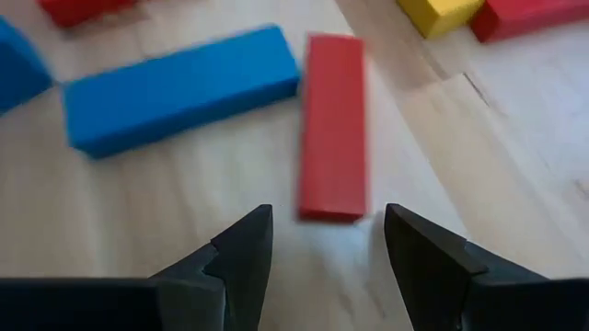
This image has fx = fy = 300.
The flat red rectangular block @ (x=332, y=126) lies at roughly 0.113 m from the camera.
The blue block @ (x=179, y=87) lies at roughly 0.117 m from the camera.
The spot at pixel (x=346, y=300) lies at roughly 0.105 m from the camera.
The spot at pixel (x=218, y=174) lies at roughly 0.120 m from the camera.
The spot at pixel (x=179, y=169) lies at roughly 0.120 m from the camera.
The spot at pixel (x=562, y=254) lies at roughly 0.111 m from the camera.
